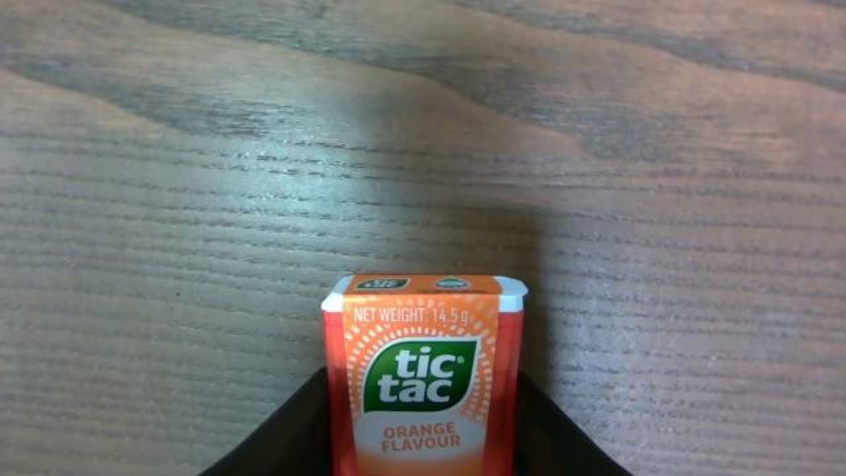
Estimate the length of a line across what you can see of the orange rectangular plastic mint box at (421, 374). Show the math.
True size: about 3.4 cm
Endpoints: (329, 374), (516, 374)
Size in pixels = 516 - 329 = 187 px
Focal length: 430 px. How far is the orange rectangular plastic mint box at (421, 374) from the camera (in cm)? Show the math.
Distance from the camera = focal length * true size / size in pixels = 430 * 3.4 / 187 = 7.8 cm
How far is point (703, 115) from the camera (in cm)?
8.5
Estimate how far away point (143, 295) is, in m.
0.092
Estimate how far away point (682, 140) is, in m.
0.086
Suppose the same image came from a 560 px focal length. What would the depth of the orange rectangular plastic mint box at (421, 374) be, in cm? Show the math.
Distance from the camera = focal length * true size / size in pixels = 560 * 3.4 / 187 = 10.2 cm
